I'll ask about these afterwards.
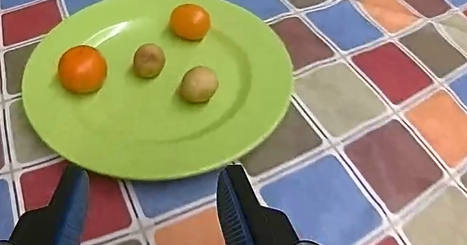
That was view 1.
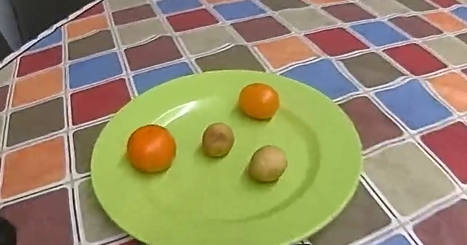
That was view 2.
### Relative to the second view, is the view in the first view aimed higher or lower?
lower

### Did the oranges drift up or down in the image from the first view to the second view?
down

